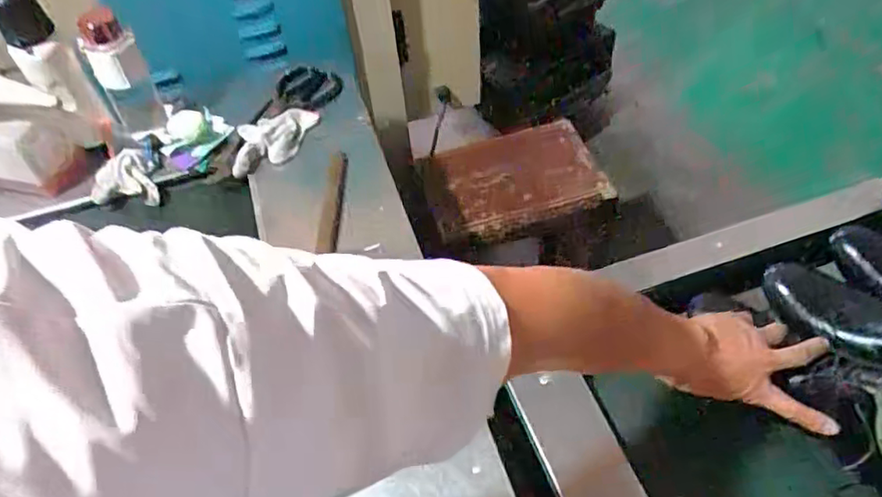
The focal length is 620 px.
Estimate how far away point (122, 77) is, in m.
0.91
